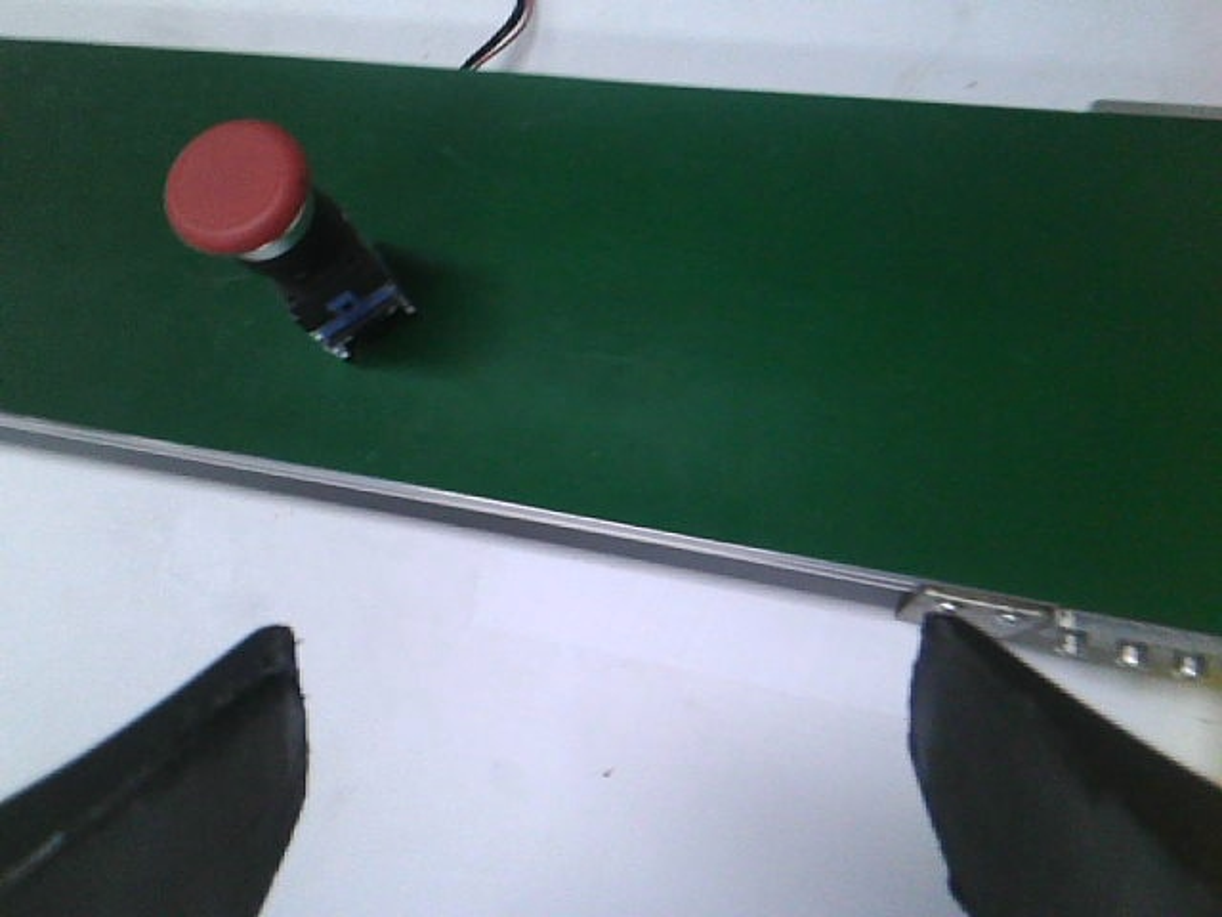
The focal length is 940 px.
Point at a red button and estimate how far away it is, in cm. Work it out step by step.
Location: (239, 180)
Edges: (167, 187), (308, 187)
Apparent size = 308 - 167 = 141 px
True size ≈ 3.6 cm
Depth = focal length × true size / apparent size = 940 × 3.6 / 141 = 24.0 cm
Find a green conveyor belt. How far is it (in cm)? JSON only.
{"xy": [884, 335], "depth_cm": 27.4}
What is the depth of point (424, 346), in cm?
29.8
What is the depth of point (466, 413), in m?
0.29
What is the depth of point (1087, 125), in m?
0.28
